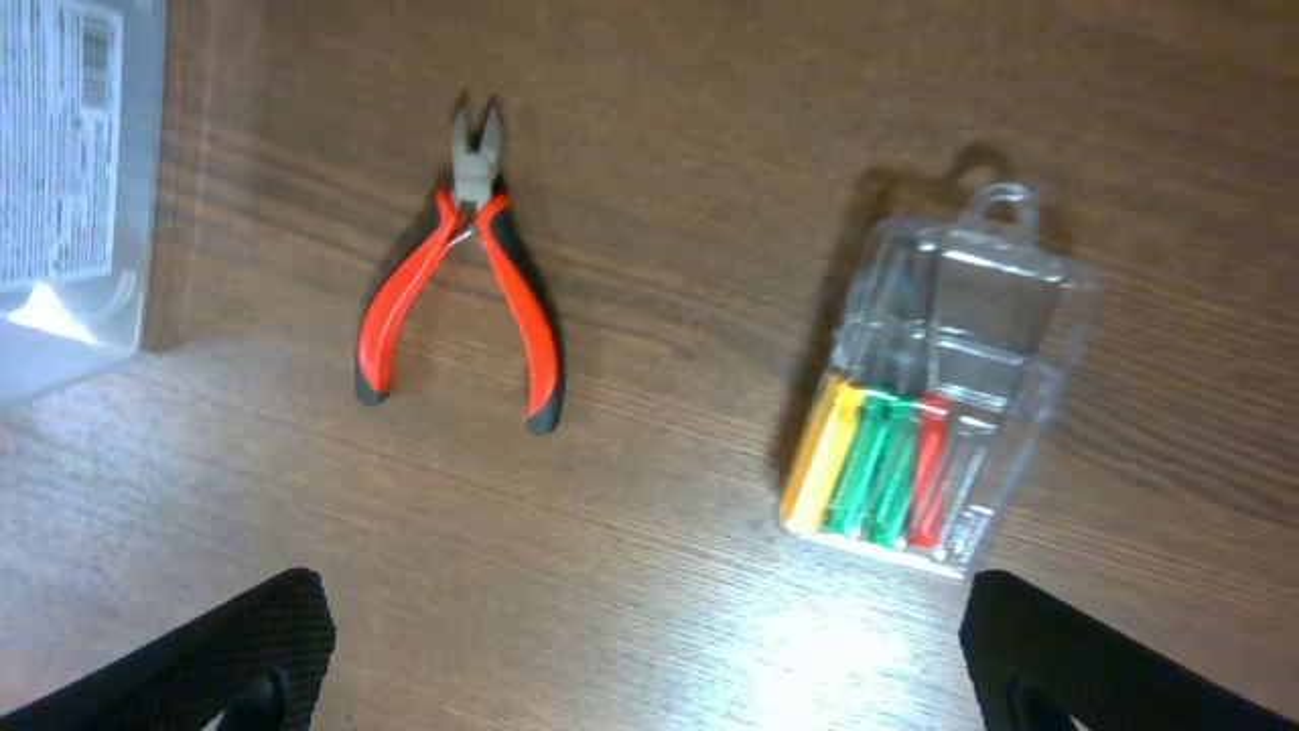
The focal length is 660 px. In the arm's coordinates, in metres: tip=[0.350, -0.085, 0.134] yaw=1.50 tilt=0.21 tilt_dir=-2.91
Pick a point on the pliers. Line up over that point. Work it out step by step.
Pliers: pixel (471, 206)
Spot straight below the gripper: (671, 369)
Error right in the picture ≈ -0.068 m
Error up in the picture ≈ 0.056 m
Picture right, in the arm's axes = (cos(yaw), sin(yaw)) = (cos(1.50), sin(1.50)) = (0.071, 0.997)
Picture up, in the arm's axes = (-sin(yaw), cos(yaw)) = (-0.997, 0.071)
Move = error right * picture right + error up * picture up = -0.068 * (0.071, 0.997) + 0.056 * (-0.997, 0.071) = (-0.061, -0.064) m
New position = tip + move = (0.350, -0.085) + (-0.061, -0.064) = (0.289, -0.149) m
Length of the move = sqrt((-0.061)^2 + (-0.064)^2) = 0.088 m
Lined up before the move (within 0.02 m)? 0.088 >= 0.02, so no
